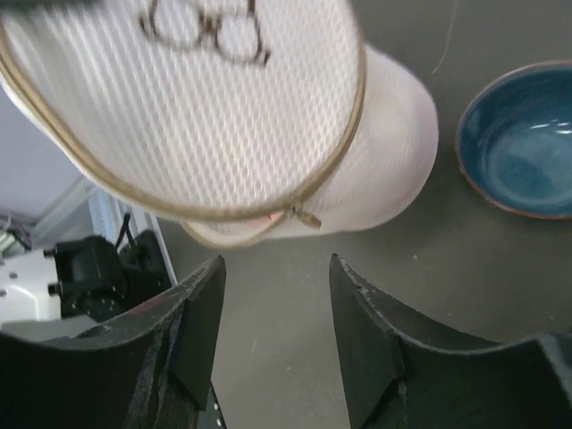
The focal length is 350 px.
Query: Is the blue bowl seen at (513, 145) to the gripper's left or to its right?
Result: Right, as far as I can tell.
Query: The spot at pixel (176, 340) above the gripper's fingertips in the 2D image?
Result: No.
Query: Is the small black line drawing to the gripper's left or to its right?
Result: Left, as far as I can tell.
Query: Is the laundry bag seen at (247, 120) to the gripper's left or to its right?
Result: Left, as far as I can tell.
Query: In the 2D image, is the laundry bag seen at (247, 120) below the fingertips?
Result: No.
